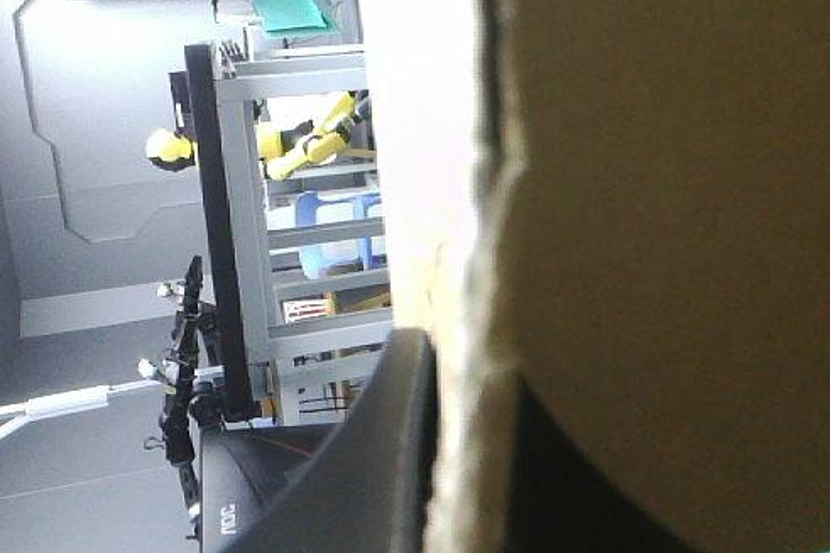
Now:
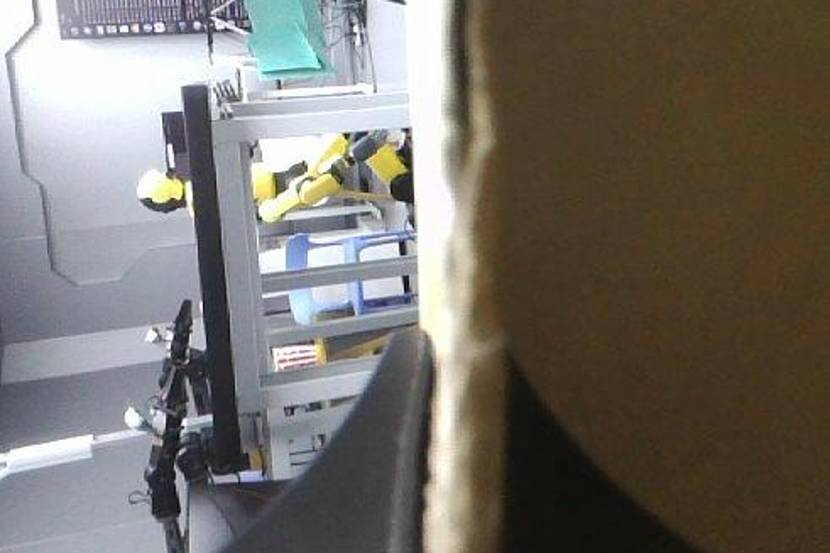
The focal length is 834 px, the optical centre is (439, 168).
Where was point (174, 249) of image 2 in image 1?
[184, 207]
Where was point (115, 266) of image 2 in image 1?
[127, 224]
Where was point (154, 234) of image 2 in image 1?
[164, 192]
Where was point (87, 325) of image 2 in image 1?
[101, 282]
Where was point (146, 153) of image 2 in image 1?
[154, 112]
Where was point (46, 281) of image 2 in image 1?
[60, 239]
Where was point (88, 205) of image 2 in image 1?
[99, 164]
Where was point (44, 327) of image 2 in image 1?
[60, 284]
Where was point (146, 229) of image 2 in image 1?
[156, 187]
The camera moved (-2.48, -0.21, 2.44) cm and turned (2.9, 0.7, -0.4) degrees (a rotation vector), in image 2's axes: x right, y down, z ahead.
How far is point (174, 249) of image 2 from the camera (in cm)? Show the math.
Same point in image 1: (184, 207)
Lens distortion: small
Without the rotation = (184, 207) rotated by (-2.9, -0.7, 0.4) degrees = (171, 248)
Shift in x = 171 - 174 = -3 px, too small to triangulate
Depth by eye ≈ 477.8 cm
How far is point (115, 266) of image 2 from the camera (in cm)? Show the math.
Same point in image 1: (127, 224)
Lens distortion: small
Without the rotation = (127, 224) rotated by (-2.9, -0.7, 0.4) degrees = (113, 265)
Shift in x = 113 - 115 = -2 px, too small to triangulate
Depth by eye ≈ 470.7 cm
